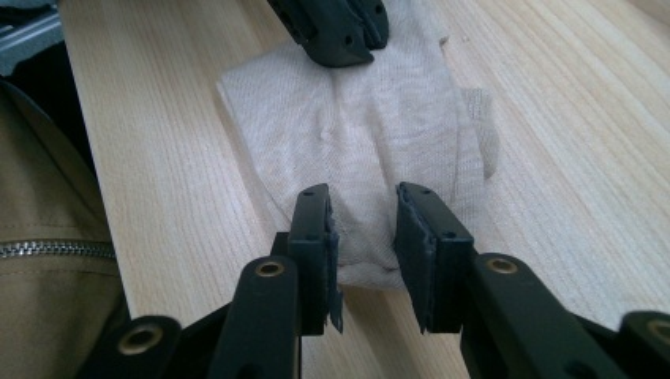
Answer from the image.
What is the direct line distance between pixel 370,48 and pixel 323,131, in cm?

about 3.2 cm

Need the farther of pixel 323,131 and pixel 302,49 from the camera.

pixel 302,49

Could you check if pixel 161,236 is closer to the camera than 20 cm? Reply YES or NO.

YES

How far is pixel 542,116 from me, looking through this camera, in cm?

about 12.4 cm

